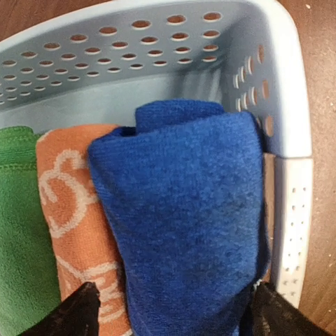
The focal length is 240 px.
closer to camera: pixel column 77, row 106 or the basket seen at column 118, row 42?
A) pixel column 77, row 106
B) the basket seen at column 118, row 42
B
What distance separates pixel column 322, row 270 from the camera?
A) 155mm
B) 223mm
A
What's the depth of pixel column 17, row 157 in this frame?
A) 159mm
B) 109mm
B
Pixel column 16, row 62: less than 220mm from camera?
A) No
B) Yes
B
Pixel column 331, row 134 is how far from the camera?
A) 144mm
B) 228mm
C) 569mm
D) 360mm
A
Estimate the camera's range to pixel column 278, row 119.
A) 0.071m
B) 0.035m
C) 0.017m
A
